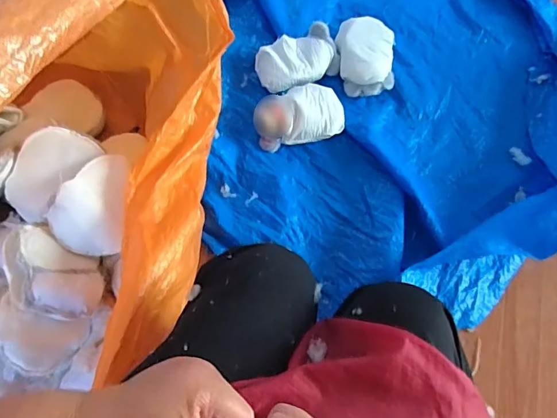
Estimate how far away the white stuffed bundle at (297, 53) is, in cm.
97.0
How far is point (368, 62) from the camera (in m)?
0.939
